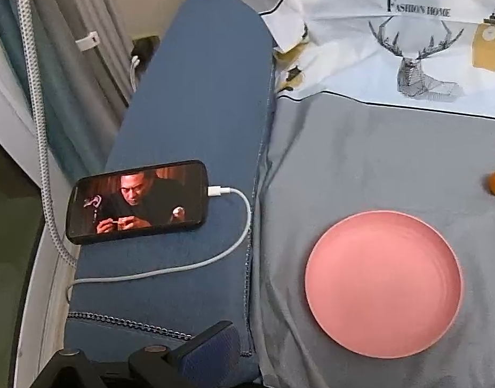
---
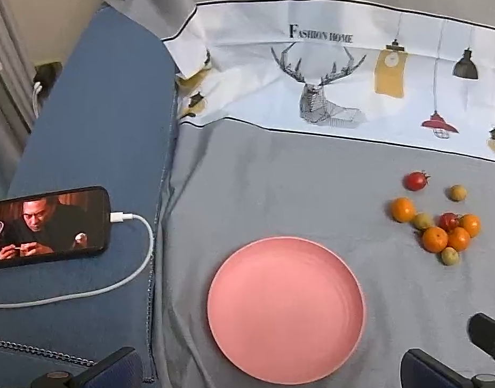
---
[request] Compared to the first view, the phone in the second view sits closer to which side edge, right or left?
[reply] Left
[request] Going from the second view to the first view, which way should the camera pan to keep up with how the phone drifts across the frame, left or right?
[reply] Right
